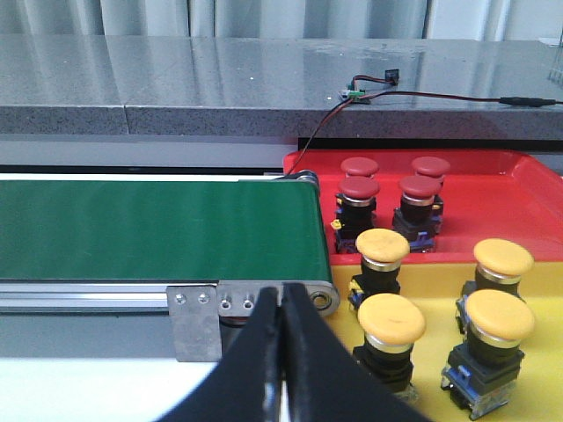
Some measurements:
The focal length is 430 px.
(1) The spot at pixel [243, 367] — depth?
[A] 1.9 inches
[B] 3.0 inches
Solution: B
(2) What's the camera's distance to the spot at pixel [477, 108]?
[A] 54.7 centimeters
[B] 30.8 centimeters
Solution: A
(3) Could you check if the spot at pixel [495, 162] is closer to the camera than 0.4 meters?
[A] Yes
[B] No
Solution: B
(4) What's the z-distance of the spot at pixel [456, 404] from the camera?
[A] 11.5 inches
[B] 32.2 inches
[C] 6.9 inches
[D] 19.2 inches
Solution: A
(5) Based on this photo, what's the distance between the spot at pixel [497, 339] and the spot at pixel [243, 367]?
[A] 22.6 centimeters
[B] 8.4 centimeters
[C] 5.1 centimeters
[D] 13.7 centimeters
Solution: A
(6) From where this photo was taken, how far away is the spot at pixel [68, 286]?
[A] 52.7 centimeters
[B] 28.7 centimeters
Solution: B
